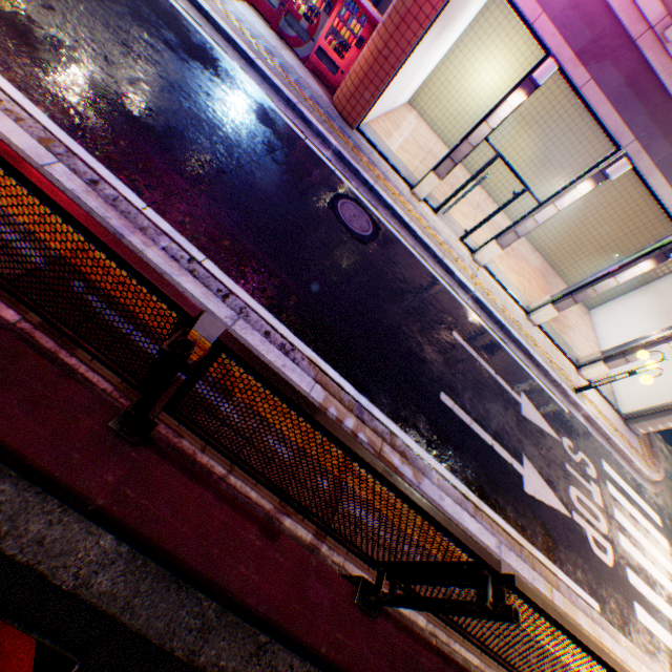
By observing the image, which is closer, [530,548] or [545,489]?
[530,548]

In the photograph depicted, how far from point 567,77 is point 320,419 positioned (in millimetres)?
10484

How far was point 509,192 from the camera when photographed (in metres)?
15.8

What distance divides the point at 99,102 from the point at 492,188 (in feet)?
52.1

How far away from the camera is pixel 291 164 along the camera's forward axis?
744 cm

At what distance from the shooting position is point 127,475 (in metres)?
2.21

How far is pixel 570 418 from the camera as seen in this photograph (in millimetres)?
10281

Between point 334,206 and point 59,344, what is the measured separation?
6053 mm

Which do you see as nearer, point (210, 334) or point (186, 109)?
point (210, 334)

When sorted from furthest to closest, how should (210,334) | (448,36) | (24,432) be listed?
(448,36)
(210,334)
(24,432)

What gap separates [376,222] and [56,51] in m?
6.45

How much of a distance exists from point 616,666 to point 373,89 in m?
11.2

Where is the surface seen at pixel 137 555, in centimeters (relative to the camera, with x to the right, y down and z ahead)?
(-156, 173, 264)

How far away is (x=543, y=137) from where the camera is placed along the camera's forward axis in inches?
557

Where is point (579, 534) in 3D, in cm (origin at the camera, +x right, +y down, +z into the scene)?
(544, 445, 752)

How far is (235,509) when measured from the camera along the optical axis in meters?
2.49

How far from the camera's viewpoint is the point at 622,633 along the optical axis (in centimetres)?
678

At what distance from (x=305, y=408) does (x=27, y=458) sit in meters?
1.70

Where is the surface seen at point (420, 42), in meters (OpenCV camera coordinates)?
(2.09, -7.26, 8.31)

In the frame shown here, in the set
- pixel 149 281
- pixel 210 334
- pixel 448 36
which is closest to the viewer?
pixel 149 281

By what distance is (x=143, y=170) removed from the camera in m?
4.95

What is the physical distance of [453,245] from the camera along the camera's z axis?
10.5 m

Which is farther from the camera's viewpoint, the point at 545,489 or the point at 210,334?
the point at 545,489
